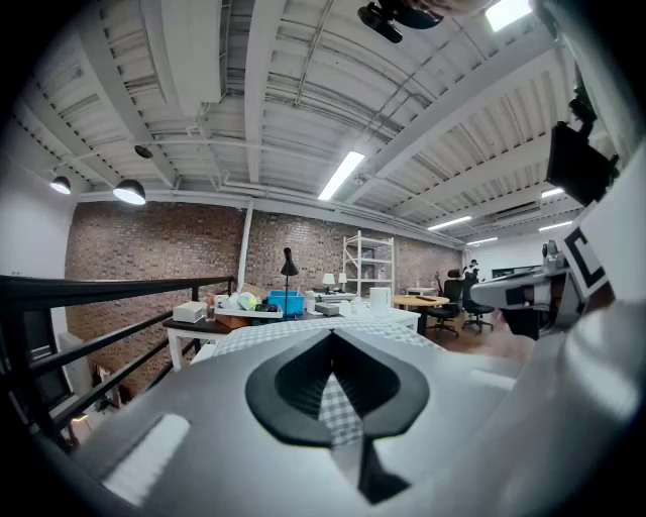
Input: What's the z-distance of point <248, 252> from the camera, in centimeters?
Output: Maybe 281.7 cm.
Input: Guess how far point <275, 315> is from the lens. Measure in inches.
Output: Estimated at 32.1 in.
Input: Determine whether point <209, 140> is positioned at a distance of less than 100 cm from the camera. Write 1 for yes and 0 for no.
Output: 0
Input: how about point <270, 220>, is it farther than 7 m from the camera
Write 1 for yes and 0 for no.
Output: 0
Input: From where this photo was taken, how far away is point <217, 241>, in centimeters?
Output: About 262.1 cm.
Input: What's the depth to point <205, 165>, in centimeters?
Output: It's about 215.7 cm away.
